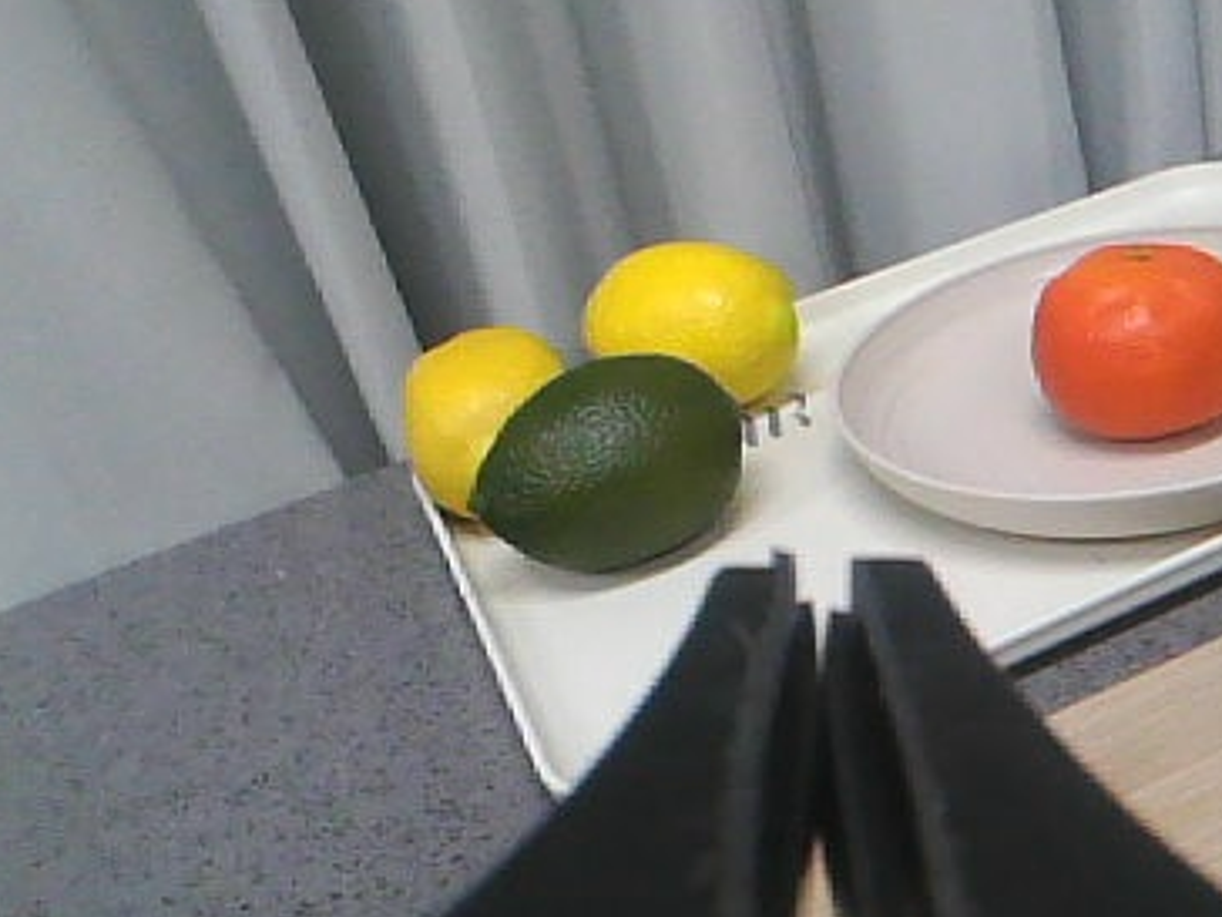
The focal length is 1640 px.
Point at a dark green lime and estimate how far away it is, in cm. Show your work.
Location: (609, 468)
Endpoints: (485, 463), (740, 463)
Size in pixels = 740 − 485 = 255 px
Actual size ≈ 7.9 cm
Distance from the camera = focal length × actual size ÷ size in pixels = 1640 × 7.9 ÷ 255 = 50.8 cm
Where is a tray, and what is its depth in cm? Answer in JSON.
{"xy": [582, 646], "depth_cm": 49.2}
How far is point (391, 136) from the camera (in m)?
0.66
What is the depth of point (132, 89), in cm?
59.8
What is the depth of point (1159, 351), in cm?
49.8
